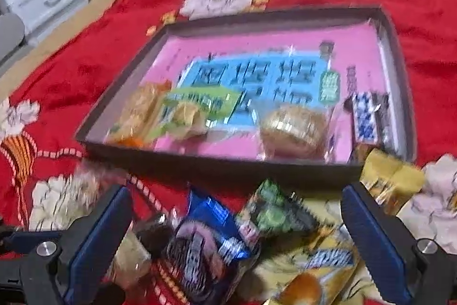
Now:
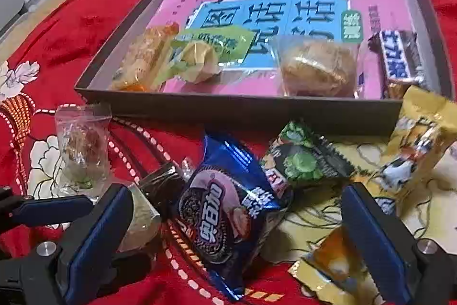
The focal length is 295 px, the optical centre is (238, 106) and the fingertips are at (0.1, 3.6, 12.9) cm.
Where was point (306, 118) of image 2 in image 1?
[280, 176]
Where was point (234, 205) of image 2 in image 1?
[212, 252]
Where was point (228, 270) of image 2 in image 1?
out of view
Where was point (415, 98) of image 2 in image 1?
[375, 161]
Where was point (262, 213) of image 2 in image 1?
[234, 260]
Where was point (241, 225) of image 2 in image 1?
[218, 269]
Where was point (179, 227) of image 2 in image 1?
[167, 268]
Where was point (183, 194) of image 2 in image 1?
[170, 241]
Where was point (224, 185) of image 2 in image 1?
[204, 235]
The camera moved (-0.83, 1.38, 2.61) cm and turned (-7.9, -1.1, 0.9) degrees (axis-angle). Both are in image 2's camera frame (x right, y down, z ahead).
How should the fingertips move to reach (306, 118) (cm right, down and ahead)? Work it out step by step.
Match in image 1: (280, 176)
Lens distortion: small
Corrected for the turn = (280, 176) rotated by (7.9, 1.1, -0.9) degrees = (286, 134)
Shift in x = 286 - 306 = -20 px
Pixels from centre = 286 - 238 = 48 px
Depth = (focal length × move right - pixels from centre × move ahead) / shift = (295 × (-0.83) - 48 × 2.61) / (-20) = (-244.85 - 125.28) / (-20) = -370.13 / (-20) = 18.5 cm
Right of the camera = (x - centre x) × depth / focal length = (306 - 238) × 18.5 / 295 = 4.3 cm
Down from the camera = (y - centre y) × depth / focal length = (118 - 106) × 18.5 / 295 = 0.8 cm
From the fingertips = (right, down, depth) - fingertips = (4.3, 0.8, 18.5) - (0.1, 3.6, 12.9) = (4.2, -2.8, 5.6) cm
Between the fingers? no
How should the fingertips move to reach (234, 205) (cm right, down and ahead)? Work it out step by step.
Match in image 1: (212, 252)
Lens distortion: too large to triangulate
Estimated depth ≈ 12.8 cm
Right of the camera ≈ -0.2 cm
Down from the camera ≈ 4.5 cm
From the fingertips = (right, down, depth) - fingertips = (-0.2, 4.5, 12.8) - (0.1, 3.6, 12.9) = (-0.3, 0.9, -0.1) cm
Between the fingers? yes
